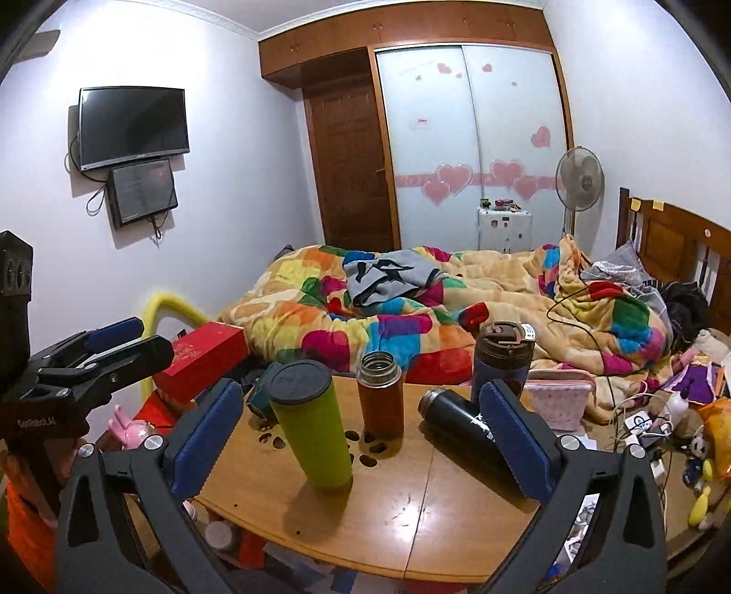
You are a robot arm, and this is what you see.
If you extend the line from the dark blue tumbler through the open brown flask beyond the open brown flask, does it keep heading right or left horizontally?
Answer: left
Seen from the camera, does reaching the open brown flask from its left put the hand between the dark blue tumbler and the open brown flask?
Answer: no
